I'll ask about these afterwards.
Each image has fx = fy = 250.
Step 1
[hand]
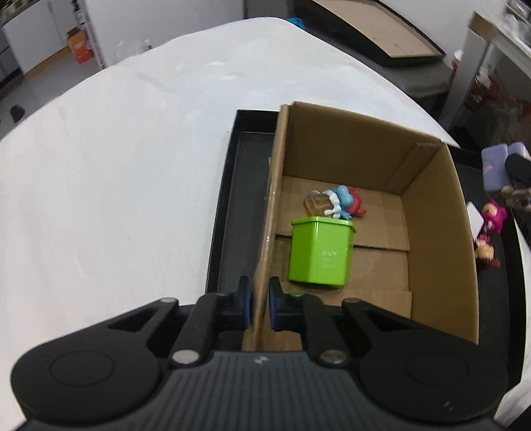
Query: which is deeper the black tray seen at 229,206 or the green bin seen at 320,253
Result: black tray
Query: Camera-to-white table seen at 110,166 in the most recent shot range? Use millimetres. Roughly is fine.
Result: 265
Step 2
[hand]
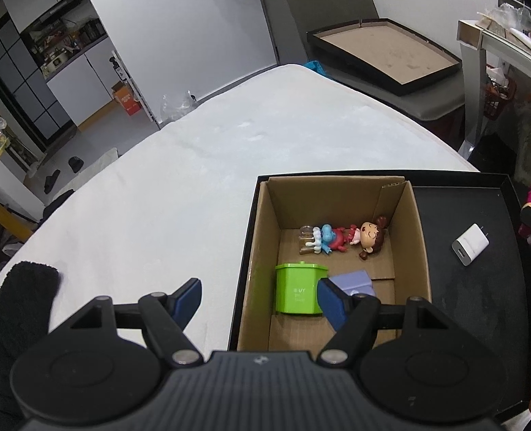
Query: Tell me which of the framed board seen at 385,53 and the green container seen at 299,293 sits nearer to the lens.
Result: green container
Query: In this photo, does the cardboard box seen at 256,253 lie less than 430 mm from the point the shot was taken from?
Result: Yep.
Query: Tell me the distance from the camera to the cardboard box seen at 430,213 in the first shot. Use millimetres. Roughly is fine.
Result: 185
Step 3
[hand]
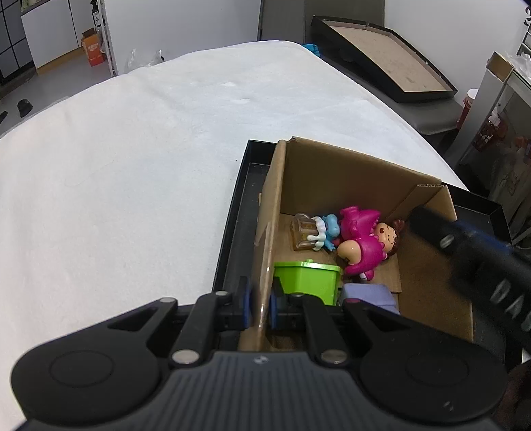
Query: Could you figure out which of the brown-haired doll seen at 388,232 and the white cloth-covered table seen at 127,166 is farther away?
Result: white cloth-covered table
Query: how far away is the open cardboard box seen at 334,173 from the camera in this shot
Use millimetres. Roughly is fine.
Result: 186
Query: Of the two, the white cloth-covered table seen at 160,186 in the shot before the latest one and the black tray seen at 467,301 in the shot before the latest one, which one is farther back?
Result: white cloth-covered table
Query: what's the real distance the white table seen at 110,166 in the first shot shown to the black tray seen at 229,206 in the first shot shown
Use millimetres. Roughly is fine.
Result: 167
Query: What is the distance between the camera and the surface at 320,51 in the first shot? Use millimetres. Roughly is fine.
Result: 401
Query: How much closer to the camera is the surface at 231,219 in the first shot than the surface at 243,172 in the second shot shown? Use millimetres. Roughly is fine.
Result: 171
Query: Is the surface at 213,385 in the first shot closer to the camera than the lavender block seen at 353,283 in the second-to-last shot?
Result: Yep.
